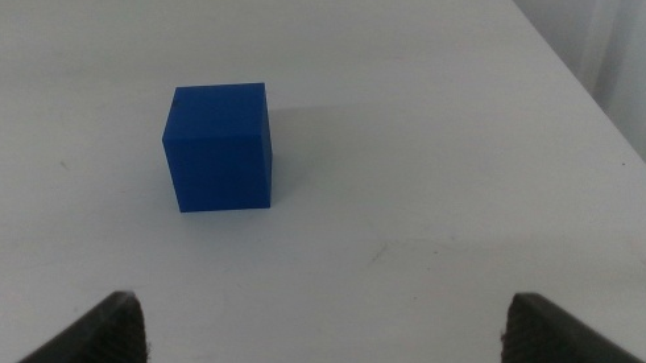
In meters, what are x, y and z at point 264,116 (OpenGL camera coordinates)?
(-0.032, 0.035, -0.319)

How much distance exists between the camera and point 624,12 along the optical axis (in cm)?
60.3

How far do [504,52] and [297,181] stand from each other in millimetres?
212

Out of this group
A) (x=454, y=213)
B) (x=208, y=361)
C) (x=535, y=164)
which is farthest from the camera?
(x=535, y=164)

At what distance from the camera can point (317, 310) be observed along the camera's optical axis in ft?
0.904

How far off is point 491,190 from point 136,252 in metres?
0.196

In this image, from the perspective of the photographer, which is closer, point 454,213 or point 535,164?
point 454,213

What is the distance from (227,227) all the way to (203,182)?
28 millimetres

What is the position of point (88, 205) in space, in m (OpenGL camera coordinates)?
(-0.135, -0.014, -0.337)

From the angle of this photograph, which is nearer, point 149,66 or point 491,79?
point 491,79

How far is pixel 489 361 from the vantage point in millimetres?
254

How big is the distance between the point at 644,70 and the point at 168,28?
1.456 ft

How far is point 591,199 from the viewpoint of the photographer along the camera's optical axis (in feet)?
1.081

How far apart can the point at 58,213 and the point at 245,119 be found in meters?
0.123

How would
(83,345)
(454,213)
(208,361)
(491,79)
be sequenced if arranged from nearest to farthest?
(83,345) < (208,361) < (454,213) < (491,79)

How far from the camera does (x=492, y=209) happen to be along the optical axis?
326 millimetres

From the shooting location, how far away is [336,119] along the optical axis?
0.396 meters

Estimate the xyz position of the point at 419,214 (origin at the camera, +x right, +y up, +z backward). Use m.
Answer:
(0.052, -0.018, -0.324)

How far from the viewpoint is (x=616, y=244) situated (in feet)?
0.997

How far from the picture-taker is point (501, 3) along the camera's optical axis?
53.2 cm

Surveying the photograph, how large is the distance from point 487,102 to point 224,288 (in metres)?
0.224

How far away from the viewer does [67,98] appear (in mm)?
428
